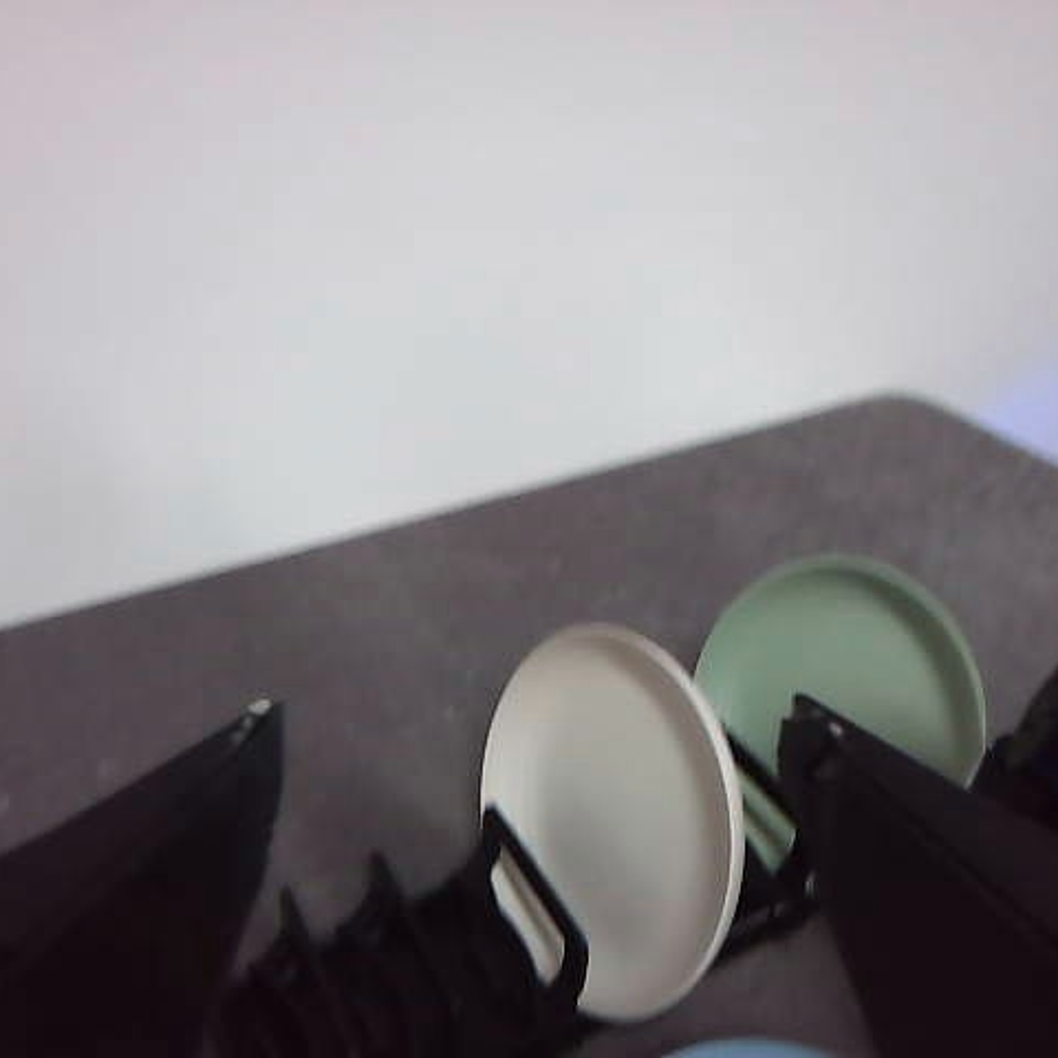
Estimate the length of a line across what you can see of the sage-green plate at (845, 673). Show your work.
Physical size ~ 17.9 cm
Opposite edges: (700, 657), (977, 673)
Apparent size = sqrt((977 - 700)**2 + (673 - 657)**2) = 277 px
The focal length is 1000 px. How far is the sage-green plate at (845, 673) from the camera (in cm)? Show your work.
Depth = focal length * physical size / apparent size = 1000 * 17.9 / 277 = 64.6 cm
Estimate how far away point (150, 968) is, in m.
0.095
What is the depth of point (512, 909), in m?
0.577
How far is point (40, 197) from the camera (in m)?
0.691
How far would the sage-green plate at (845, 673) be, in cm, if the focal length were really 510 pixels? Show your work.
Depth = focal length * physical size / apparent size = 510 * 17.9 / 277 = 33.0 cm
